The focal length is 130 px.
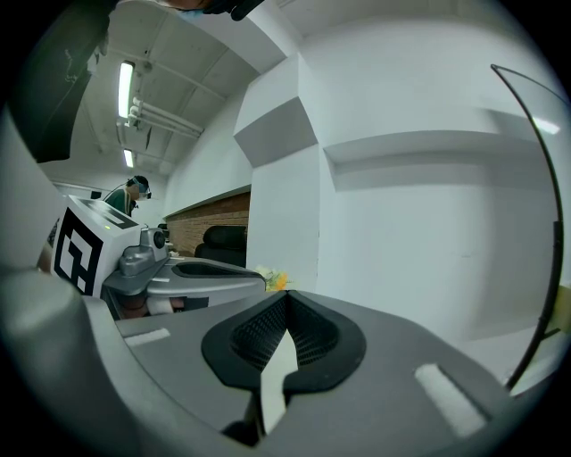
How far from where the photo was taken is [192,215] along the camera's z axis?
1.849 m

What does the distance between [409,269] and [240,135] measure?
3.151 ft

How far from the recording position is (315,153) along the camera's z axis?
496 millimetres

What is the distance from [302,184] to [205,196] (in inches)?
45.27

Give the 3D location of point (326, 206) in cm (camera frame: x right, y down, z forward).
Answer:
(15.2, -7.1, 51.6)

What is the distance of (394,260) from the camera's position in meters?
0.450

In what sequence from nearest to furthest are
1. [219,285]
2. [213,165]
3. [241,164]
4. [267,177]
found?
[219,285]
[267,177]
[241,164]
[213,165]

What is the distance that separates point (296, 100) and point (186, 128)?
2.450m

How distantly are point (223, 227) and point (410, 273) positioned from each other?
3.605 ft

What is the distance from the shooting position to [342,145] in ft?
1.555

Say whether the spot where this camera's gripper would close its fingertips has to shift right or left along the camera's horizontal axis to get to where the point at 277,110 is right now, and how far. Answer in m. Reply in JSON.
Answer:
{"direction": "left", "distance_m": 0.038}

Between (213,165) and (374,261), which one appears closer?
(374,261)

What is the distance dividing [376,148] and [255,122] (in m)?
0.530

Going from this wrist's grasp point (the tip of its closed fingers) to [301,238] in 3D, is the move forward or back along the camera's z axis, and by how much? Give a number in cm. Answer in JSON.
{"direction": "forward", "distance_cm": 39.2}

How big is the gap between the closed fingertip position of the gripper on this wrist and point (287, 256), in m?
0.425

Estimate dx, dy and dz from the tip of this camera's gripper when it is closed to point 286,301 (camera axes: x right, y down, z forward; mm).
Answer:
(6, 7, -9)

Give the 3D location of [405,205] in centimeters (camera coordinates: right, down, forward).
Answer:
(47.1, -7.6, 44.1)

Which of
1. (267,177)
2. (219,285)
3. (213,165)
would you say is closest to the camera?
(219,285)

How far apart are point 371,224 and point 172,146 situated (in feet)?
13.404

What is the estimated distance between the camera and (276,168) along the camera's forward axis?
612 millimetres

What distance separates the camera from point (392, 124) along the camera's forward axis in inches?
13.53

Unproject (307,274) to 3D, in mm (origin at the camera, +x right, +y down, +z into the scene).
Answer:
(68, 180, 468)

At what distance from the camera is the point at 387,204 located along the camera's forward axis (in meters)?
0.485

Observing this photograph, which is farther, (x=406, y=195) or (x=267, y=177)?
(x=267, y=177)

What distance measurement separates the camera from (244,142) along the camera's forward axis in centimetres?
61.0

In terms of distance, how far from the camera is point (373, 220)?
1.692ft

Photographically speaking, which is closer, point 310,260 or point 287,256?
point 310,260
